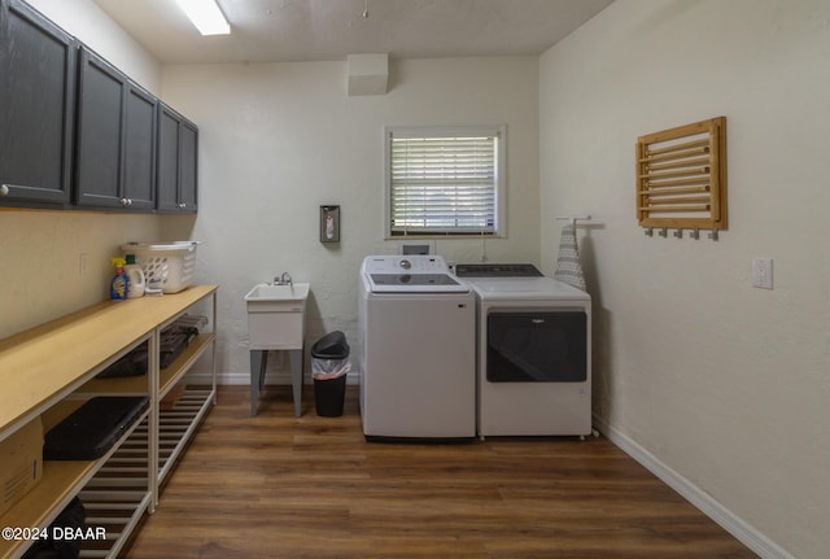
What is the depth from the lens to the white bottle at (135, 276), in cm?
256.8
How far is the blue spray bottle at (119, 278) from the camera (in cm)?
250.4
